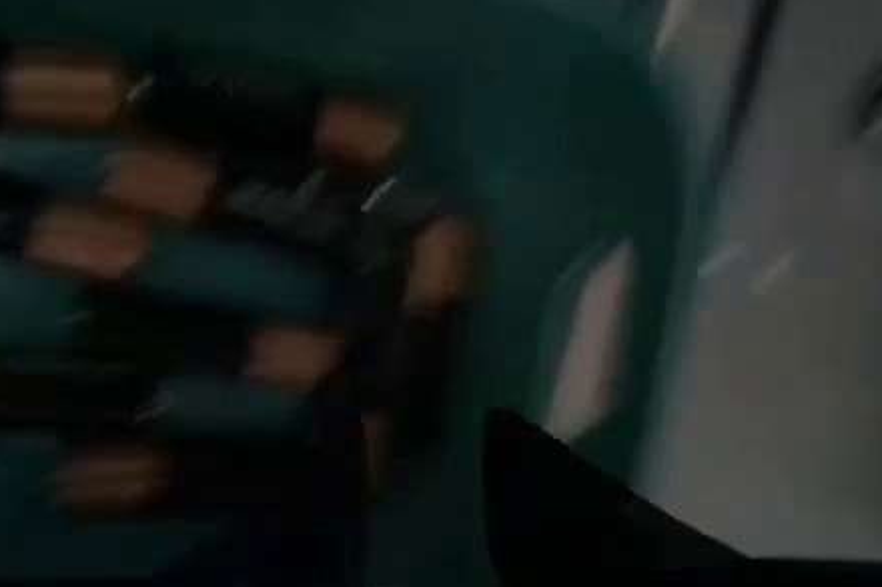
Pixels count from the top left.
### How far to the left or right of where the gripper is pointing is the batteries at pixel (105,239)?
5.6cm left

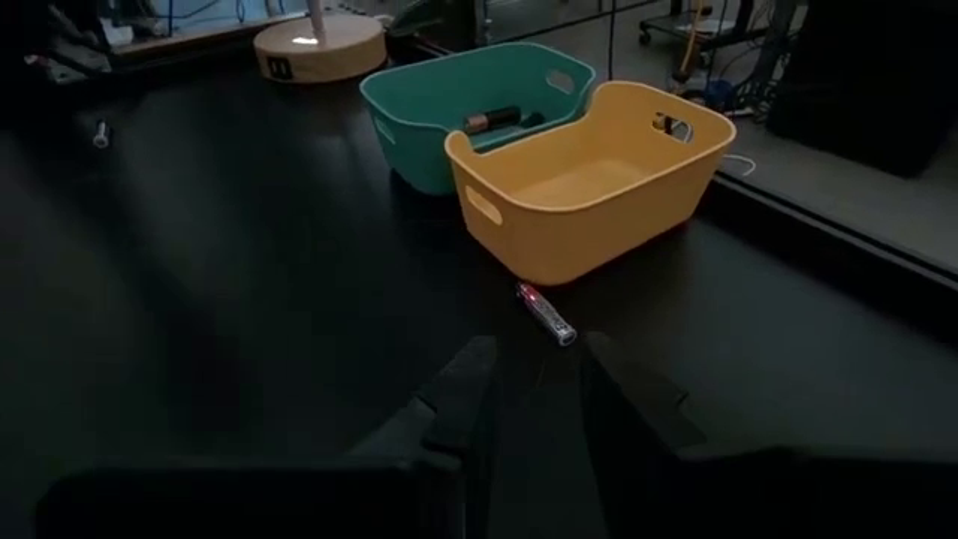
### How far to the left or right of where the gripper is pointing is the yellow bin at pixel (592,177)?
6.7cm right

